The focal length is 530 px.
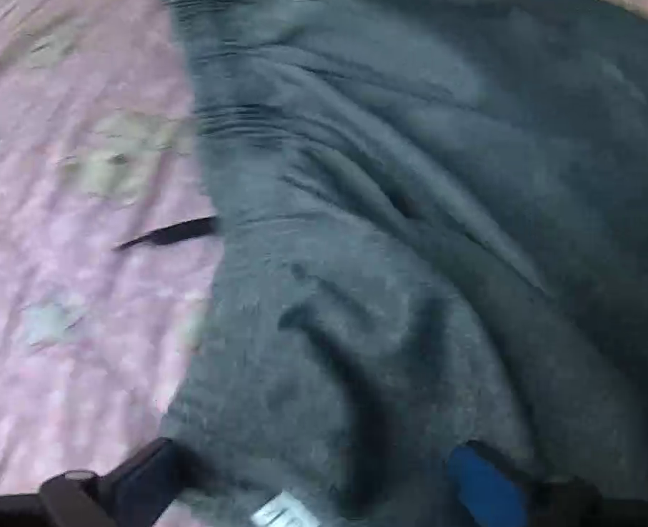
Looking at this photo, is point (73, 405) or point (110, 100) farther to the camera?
point (110, 100)

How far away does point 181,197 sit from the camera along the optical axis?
204 millimetres

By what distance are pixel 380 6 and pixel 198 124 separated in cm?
13.5

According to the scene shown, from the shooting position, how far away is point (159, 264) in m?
0.188

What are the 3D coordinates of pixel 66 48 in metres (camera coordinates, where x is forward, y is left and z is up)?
(0.248, 0.137, 0.120)

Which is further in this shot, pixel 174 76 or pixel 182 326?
pixel 174 76

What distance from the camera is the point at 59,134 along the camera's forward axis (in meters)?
0.217

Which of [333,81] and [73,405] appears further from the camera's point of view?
[333,81]

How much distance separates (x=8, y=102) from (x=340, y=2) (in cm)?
18.5

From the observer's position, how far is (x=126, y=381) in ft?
0.536

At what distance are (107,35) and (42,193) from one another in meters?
0.110

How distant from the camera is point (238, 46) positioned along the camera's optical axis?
253mm

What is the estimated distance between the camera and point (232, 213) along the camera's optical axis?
0.198 meters

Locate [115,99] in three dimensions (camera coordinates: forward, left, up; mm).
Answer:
(229, 96, 79)

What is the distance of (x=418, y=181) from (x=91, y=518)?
0.574 feet

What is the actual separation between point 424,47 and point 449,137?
0.222ft

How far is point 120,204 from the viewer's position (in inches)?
7.84

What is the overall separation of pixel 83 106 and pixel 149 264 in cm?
9.8

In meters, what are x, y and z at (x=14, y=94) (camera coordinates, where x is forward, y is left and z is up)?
(0.229, 0.154, 0.091)

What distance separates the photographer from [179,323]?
7.01 inches

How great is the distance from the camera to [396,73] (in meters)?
0.253
